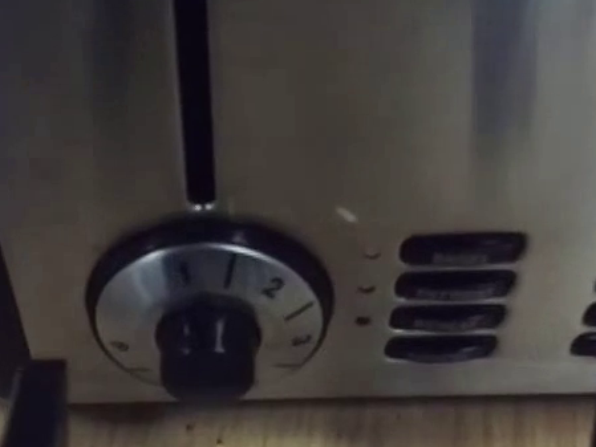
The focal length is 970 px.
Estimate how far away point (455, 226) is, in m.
0.186
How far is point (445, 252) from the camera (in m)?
0.189
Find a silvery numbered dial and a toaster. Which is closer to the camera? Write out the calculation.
Silvery numbered dial: at (206, 296), depth ≈ 18.8 cm
Toaster: at (384, 97), depth ≈ 16.3 cm
Compare the depths: 16.3 < 18.8
Answer: toaster
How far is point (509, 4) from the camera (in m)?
0.150
